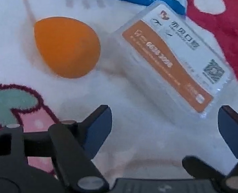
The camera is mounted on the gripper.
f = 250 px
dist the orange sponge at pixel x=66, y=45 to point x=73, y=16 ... 46 mm
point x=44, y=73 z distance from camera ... 179 mm
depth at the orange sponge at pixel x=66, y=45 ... 162 mm
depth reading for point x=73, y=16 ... 196 mm
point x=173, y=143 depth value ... 187 mm
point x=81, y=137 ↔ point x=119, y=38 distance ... 87 mm
